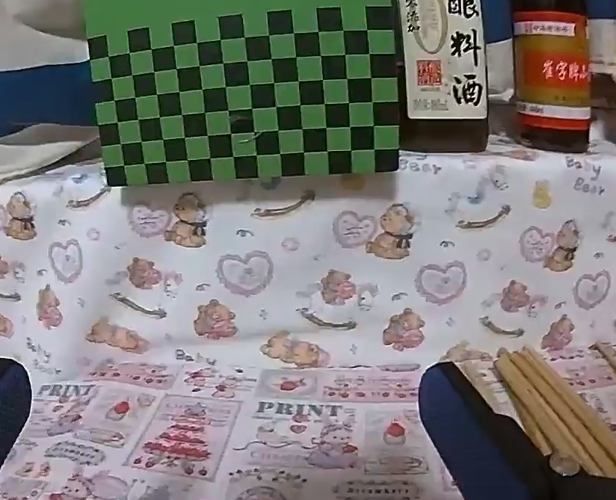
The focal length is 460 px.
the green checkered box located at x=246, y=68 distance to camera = 22.8 cm
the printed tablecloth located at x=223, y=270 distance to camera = 29.2 cm
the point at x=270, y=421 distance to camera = 26.6 cm
